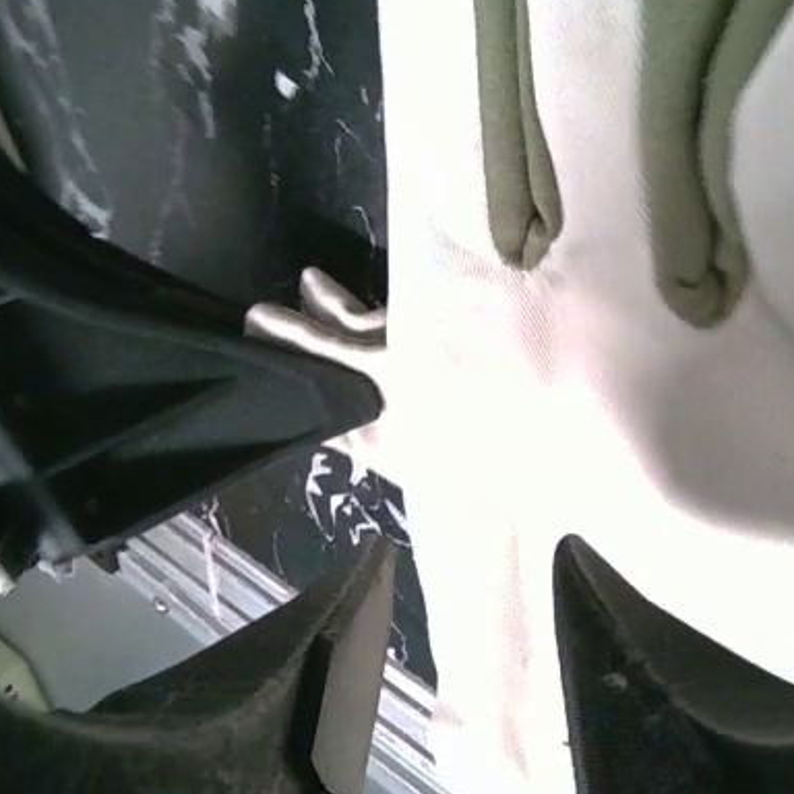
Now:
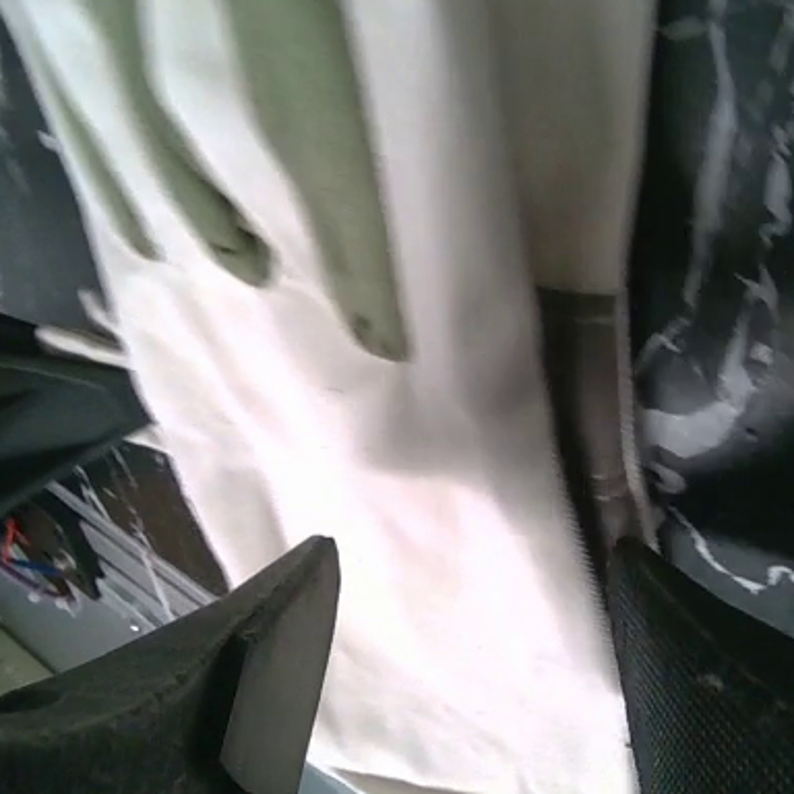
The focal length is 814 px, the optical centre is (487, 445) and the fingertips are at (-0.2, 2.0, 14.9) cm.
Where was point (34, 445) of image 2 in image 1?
[216, 440]
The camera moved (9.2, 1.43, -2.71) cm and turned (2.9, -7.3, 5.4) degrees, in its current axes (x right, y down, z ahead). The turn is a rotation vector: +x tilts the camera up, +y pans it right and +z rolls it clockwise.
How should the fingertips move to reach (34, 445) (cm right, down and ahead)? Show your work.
Match in image 1: (216, 440)
Lens distortion: small
Corrected for the turn = (216, 440) rotated by (-2.9, 7.3, -5.4) degrees = (329, 501)
Disparity in x = 329 - 34 = 295 px
Pixels from centre = 329 - 487 = -158 px
Depth = (focal length × move right - pixels from centre × move ahead) / disparity = (814 × 9.2 - (-158) × (-2.71)) / 295 = (7488.8 - 428.18) / 295 = 7060.62 / 295 = 23.9 cm
Right of the camera ≈ -13.5 cm
Down from the camera ≈ 0.0 cm
From the fingertips = (right, down, depth) - fingertips = (-13.5, 0.0, 23.9) - (-0.2, 2.0, 14.9) = (-13.3, -2.0, 9.0) cm
Between the fingers? no
